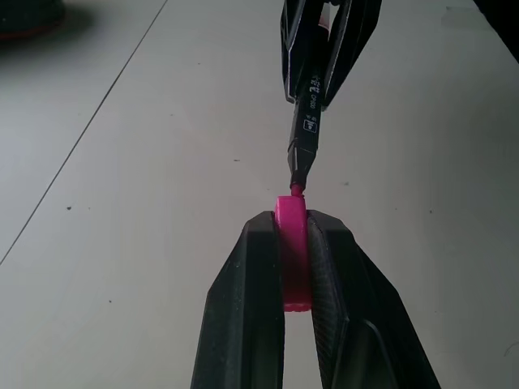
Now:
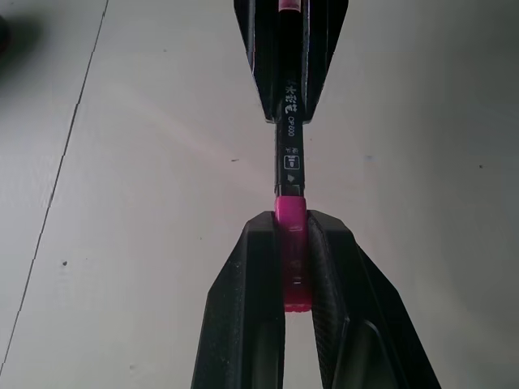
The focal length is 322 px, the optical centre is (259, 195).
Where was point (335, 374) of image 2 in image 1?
on the gripper
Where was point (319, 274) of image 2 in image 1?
on the gripper
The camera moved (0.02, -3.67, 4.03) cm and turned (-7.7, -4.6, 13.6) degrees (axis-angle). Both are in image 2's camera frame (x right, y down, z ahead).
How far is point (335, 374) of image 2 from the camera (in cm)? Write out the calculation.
Same point in image 1: it moves with the camera, so can't triangulate
Depth by eye: about 6.5 cm
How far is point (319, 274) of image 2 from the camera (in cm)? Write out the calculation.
Same point in image 1: it moves with the camera, so can't triangulate
Depth by eye: about 7.6 cm
